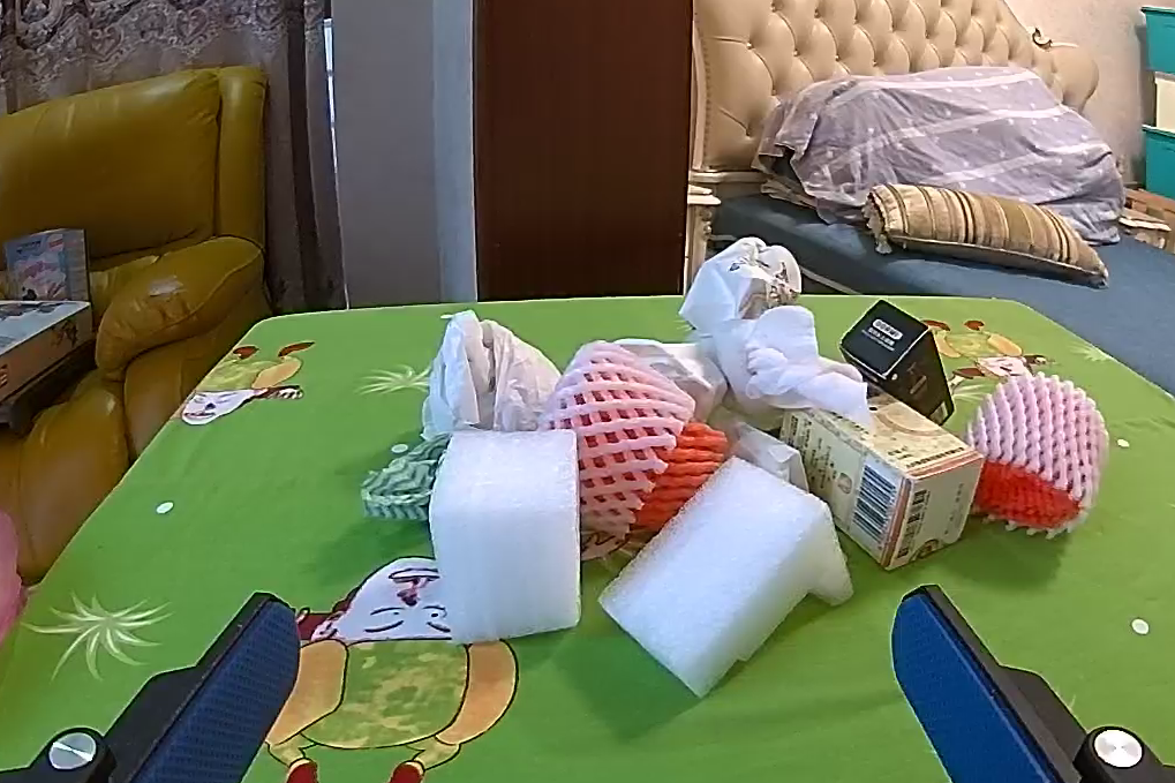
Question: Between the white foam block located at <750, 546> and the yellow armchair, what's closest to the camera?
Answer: The white foam block

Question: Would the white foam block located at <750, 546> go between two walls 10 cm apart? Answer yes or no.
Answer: Yes

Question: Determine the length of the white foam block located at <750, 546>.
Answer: 8.3 cm

